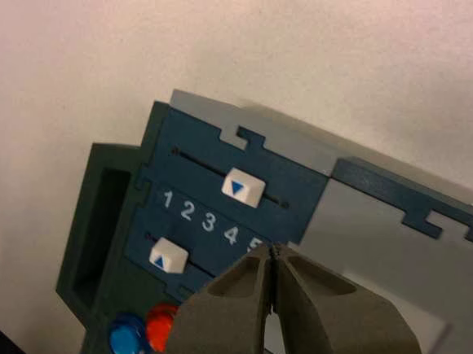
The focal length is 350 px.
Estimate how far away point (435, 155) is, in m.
0.223
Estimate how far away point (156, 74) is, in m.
0.300
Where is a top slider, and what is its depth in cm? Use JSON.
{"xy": [243, 187], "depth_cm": 16.7}
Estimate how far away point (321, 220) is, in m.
0.169
